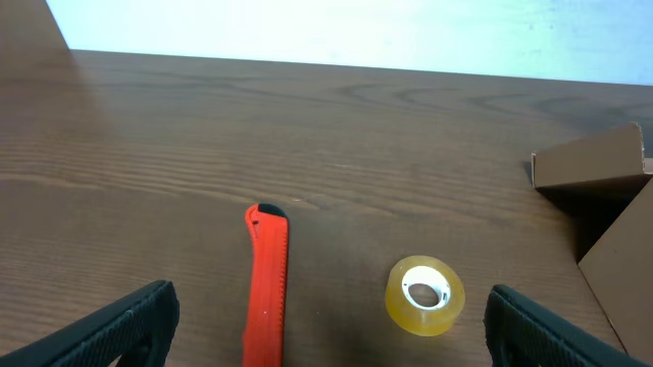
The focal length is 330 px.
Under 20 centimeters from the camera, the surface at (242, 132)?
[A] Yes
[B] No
B

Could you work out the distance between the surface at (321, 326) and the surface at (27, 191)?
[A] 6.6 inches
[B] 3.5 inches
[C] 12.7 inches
C

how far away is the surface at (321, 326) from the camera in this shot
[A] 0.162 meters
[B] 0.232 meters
B

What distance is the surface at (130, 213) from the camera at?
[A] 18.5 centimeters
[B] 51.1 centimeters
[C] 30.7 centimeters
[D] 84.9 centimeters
C

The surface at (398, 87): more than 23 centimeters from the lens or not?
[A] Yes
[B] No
A

